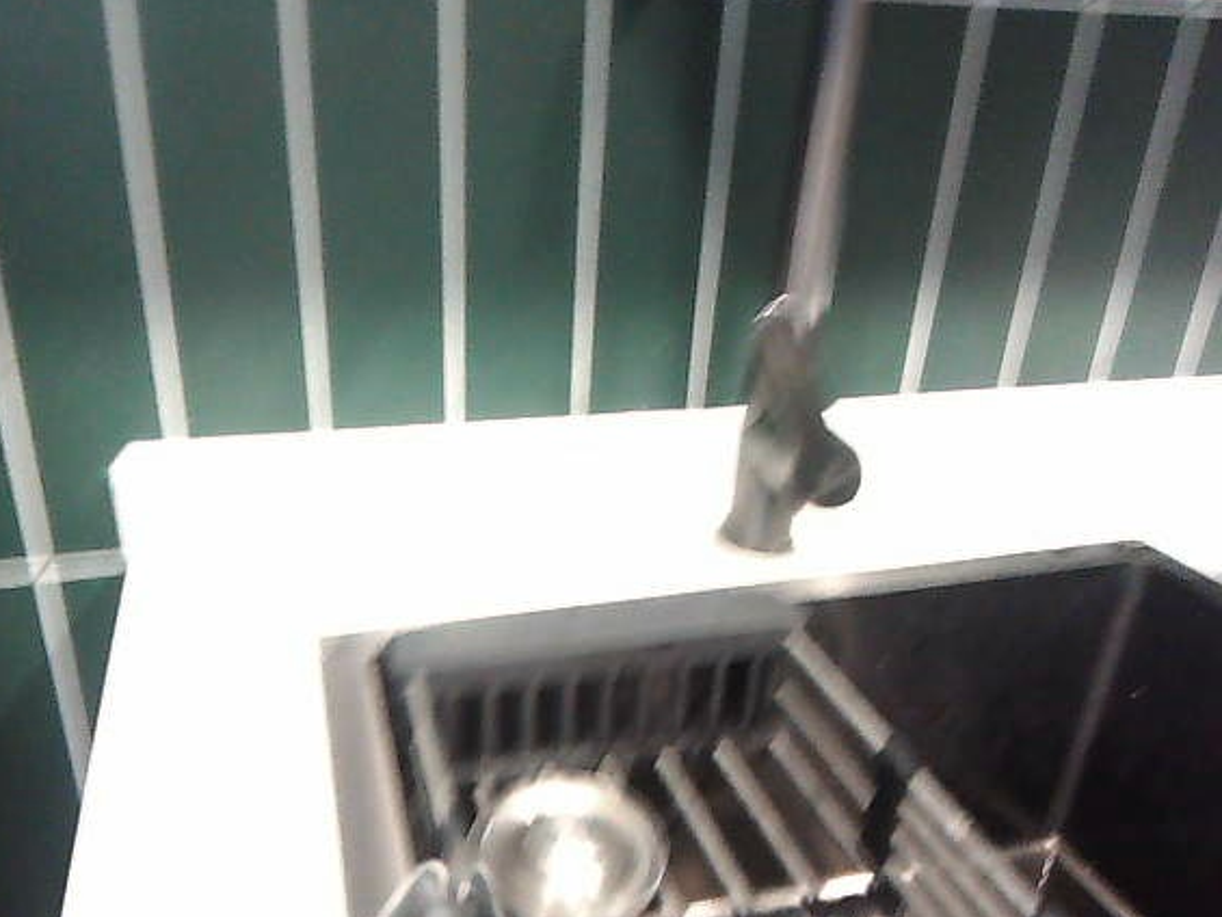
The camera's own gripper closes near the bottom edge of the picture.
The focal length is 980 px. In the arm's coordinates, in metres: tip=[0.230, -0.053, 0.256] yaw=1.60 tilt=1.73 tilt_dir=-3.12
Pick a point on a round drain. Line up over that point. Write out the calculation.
Round drain: pixel (569, 848)
Spot straight below the gripper: below the image
Gap right in the image ≈ 0.013 m
Gap up in the image ≈ 0.271 m
Image right, in the arm's axes = (cos(yaw), sin(yaw)) = (cos(1.60), sin(1.60)) = (-0.029, 1.000)
Image up, in the arm's axes = (-sin(yaw), cos(yaw)) = (-1.000, -0.029)
Move = gap right × image right + gap up × image up = 0.013 × (-0.029, 1.000) + 0.271 × (-1.000, -0.029) = (-0.271, 0.005) m
Target = tip + move = (0.230, -0.053) + (-0.271, 0.005) = (-0.041, -0.048) m
Length of the move = √((-0.271)² + 0.005²) = 0.271 m
Already lined up (within 0.02 m)? 0.271 ≥ 0.02, so no
